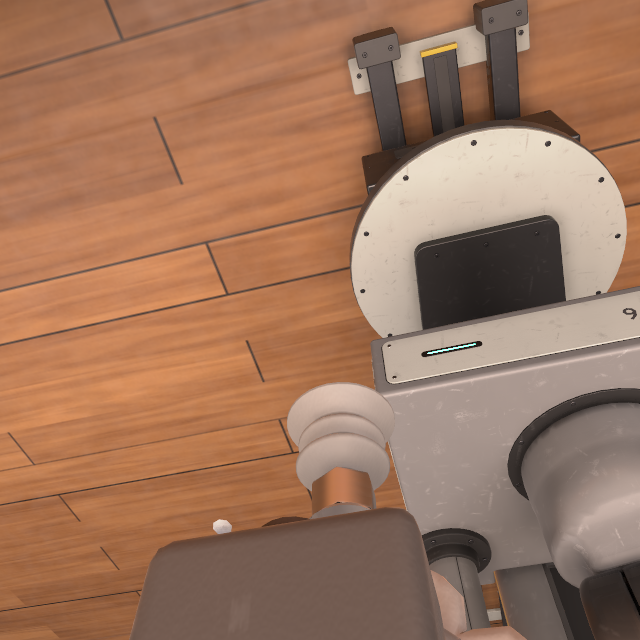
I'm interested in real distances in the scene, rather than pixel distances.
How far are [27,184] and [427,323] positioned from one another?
2.628ft

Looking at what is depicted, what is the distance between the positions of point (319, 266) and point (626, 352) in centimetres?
80.8

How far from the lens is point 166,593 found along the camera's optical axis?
0.062 meters

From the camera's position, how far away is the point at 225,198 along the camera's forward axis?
1125 millimetres

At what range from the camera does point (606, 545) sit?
422mm

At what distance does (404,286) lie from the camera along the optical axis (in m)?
0.949

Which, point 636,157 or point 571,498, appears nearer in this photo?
point 571,498

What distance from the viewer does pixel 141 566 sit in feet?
6.070

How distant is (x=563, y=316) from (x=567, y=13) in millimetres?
691

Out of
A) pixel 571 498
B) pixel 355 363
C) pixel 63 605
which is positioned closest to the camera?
pixel 571 498

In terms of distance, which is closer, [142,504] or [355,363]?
[355,363]

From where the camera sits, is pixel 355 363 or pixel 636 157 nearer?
pixel 636 157

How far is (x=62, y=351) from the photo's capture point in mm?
1343

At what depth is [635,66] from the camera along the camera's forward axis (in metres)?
0.988

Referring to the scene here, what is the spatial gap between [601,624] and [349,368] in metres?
1.010

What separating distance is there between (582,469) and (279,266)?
2.787 feet

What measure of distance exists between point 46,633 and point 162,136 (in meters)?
1.937

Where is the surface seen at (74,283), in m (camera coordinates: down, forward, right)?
(-0.078, 1.236, -0.526)

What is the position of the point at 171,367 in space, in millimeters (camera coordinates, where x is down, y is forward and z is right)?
(113, 1372, -353)

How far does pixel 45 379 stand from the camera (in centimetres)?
139.3

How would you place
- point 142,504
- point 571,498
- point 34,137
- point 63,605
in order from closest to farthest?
1. point 571,498
2. point 34,137
3. point 142,504
4. point 63,605

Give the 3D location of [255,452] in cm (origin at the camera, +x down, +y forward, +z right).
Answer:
(35.5, 154.3, -17.3)

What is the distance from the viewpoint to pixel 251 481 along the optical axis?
63.44 inches
